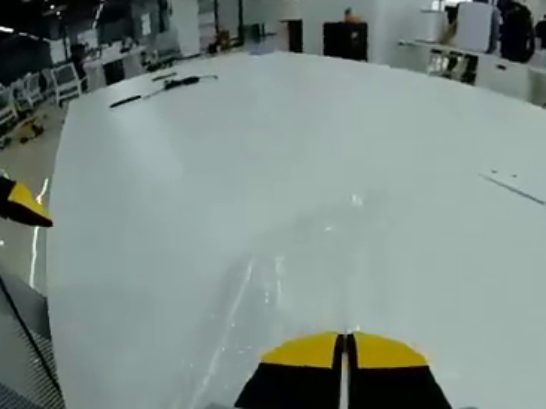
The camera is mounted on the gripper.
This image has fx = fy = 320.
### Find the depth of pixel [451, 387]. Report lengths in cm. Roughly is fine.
roughly 17 cm

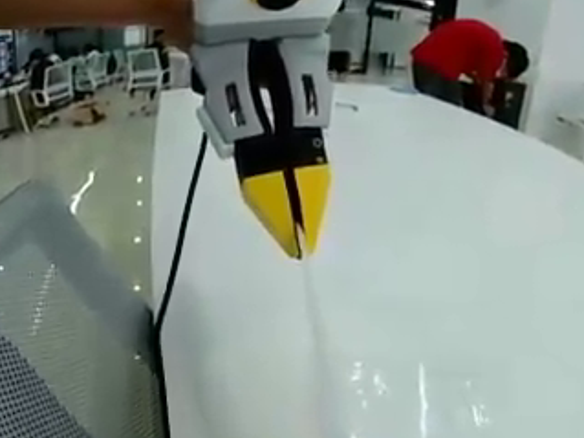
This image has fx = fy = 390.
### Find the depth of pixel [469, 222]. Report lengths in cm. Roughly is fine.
roughly 52 cm

